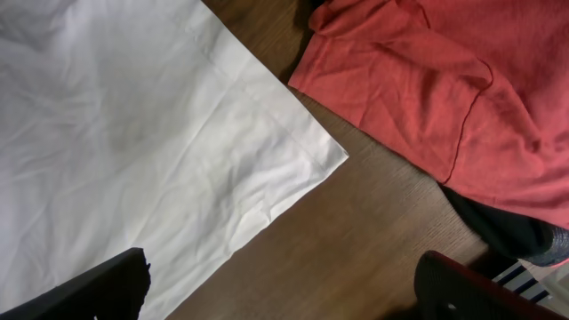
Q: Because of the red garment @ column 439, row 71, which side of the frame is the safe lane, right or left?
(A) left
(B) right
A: (A) left
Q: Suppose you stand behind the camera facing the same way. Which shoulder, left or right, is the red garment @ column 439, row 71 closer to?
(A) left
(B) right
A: (B) right
